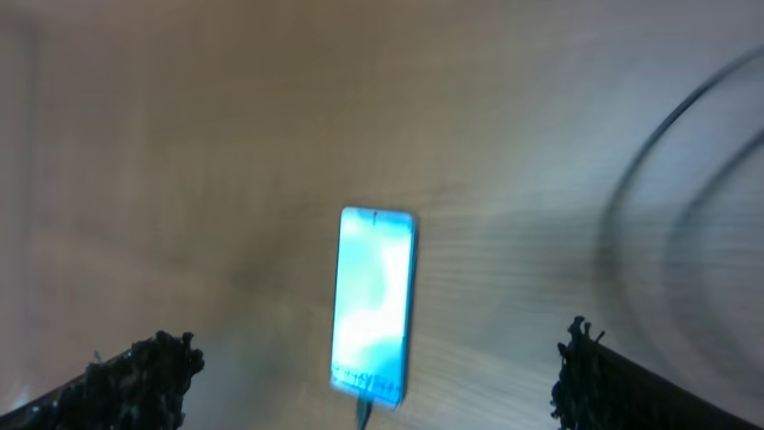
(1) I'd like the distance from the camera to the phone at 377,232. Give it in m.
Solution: 0.346 metres
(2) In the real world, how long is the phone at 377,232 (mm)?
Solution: 170 millimetres
